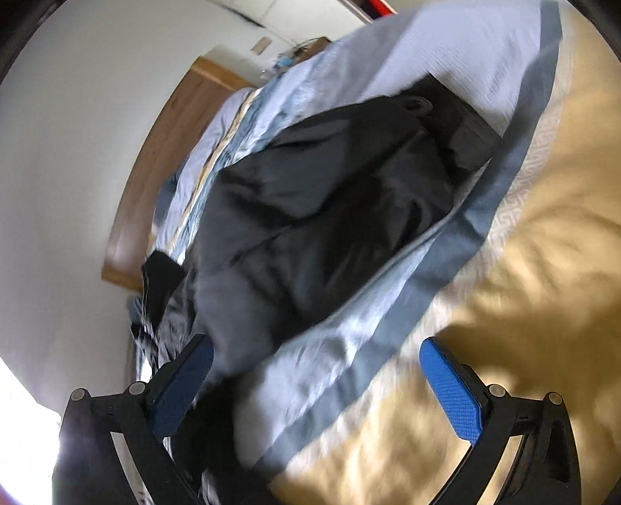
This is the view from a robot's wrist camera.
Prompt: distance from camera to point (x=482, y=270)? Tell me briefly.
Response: Roughly 9.5 centimeters from the viewpoint.

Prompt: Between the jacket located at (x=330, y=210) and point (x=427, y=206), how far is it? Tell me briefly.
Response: 5.0 centimeters or so.

